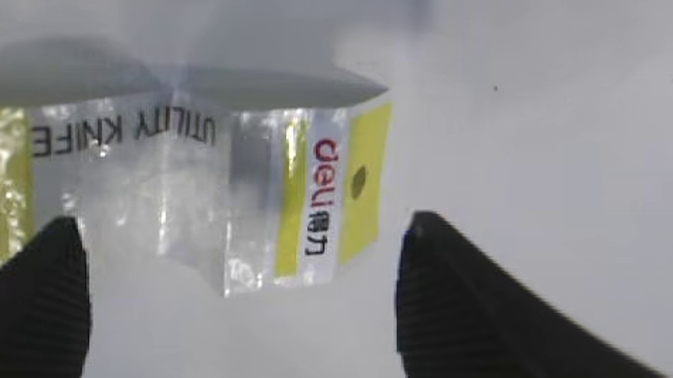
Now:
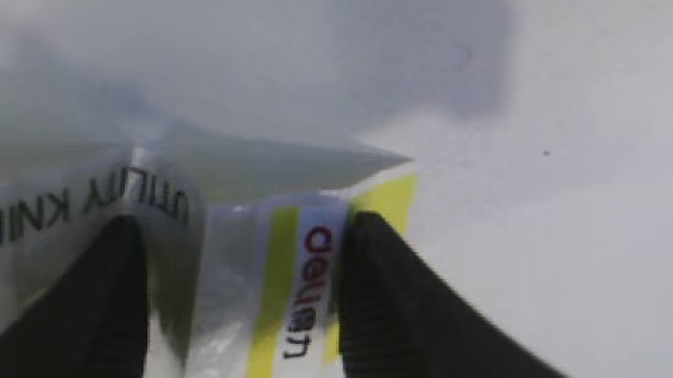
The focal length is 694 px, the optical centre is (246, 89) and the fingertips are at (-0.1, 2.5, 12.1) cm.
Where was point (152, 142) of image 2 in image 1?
[183, 83]
